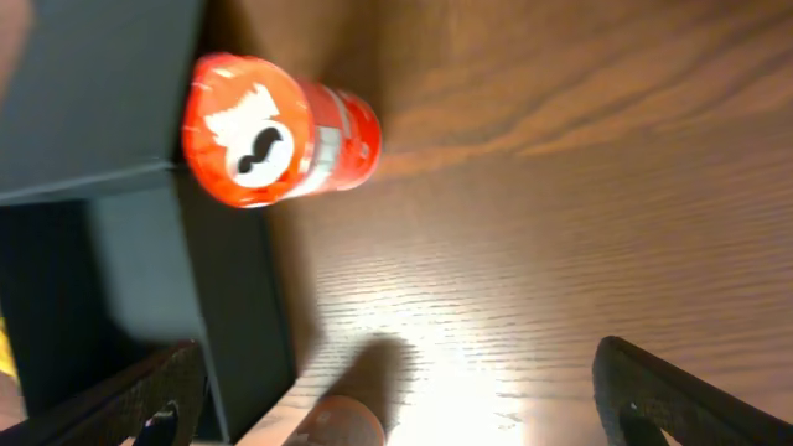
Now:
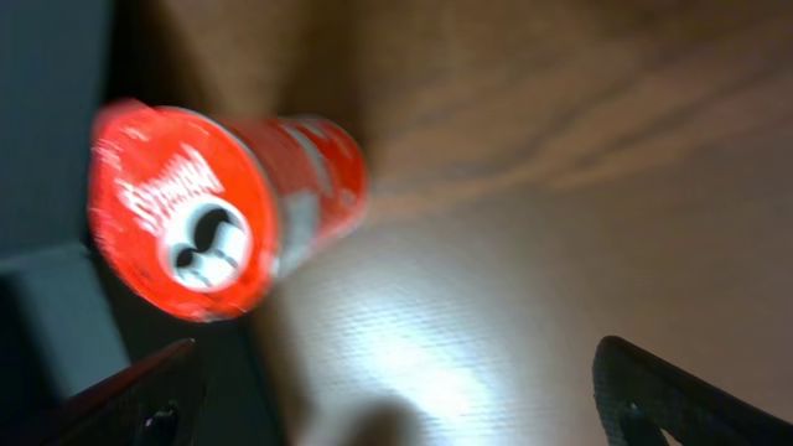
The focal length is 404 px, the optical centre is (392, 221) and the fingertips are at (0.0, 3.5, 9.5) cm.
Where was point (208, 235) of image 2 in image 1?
[264, 150]
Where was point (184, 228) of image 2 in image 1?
[247, 143]
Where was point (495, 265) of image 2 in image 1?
[477, 219]
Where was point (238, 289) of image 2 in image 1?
[278, 185]
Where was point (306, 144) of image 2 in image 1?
[337, 99]
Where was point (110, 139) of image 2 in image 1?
[206, 76]
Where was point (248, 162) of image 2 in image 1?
[299, 95]
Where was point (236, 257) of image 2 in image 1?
[281, 163]
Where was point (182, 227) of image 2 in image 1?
[247, 142]
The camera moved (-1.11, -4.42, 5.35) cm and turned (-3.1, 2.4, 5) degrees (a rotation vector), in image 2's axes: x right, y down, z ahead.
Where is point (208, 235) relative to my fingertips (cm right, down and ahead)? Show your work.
In image 1: (264, 150)
Lens distortion: small
With the camera's turn undone = (264, 150) rotated by (3.1, -2.4, -5) degrees = (237, 139)
Disparity in y = 139 - 235 = -96 px
Pixels from centre = 139 - 221 = -82 px
Depth = (focal length × move down - pixels from centre × move ahead) / disparity = (404 × (-4.42) - (-82) × 5.35) / (-96) = (-1785.68 - (-438.7)) / (-96) = -1346.98 / (-96) = 14.0 cm
Right of the camera = (x - centre x) × depth / focal length = (208 - 392) × 14.0 / 404 = -6.4 cm
Down from the camera = (y - centre y) × depth / focal length = (235 - 221) × 14.0 / 404 = 0.5 cm
From the fingertips = (right, down, depth) - fingertips = (-6.4, 0.5, 14.0) - (0.0, 3.5, 9.5) = (-6.4, -3.0, 4.5) cm
Between the fingers? no
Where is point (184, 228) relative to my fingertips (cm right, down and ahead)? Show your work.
In image 1: (247, 143)
Lens distortion: small
With the camera's turn undone = (247, 143) rotated by (3.1, -2.4, -5) degrees = (218, 133)
Disparity in y = 133 - 228 = -95 px
Pixels from centre = 133 - 221 = -88 px
Depth = (focal length × move down - pixels from centre × move ahead) / disparity = (404 × (-4.42) - (-88) × 5.35) / (-95) = (-1785.68 - (-470.8)) / (-95) = -1314.88 / (-95) = 13.8 cm
Right of the camera ≈ -7.2 cm
Down from the camera ≈ 0.3 cm
From the fingertips = (right, down, depth) - fingertips = (-7.2, 0.3, 13.8) - (0.0, 3.5, 9.5) = (-7.2, -3.2, 4.3) cm
Between the fingers? no
